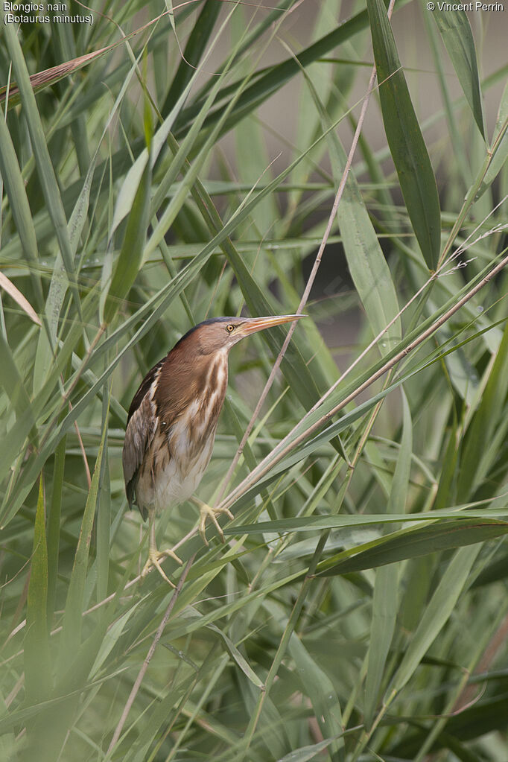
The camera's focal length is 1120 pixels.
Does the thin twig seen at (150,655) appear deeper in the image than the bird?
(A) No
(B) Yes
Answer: (A) No
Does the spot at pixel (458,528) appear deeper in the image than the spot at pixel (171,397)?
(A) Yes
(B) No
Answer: (B) No
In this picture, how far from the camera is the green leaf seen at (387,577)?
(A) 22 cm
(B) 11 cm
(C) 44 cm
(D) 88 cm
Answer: (D) 88 cm
